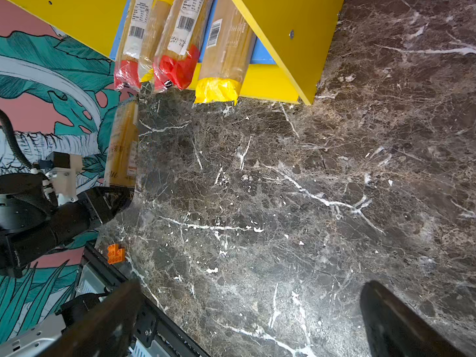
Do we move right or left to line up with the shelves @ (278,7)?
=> right
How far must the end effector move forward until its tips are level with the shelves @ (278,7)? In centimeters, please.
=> 24
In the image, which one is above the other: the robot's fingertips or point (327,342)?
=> the robot's fingertips
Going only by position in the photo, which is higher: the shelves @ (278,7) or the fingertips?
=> the shelves @ (278,7)
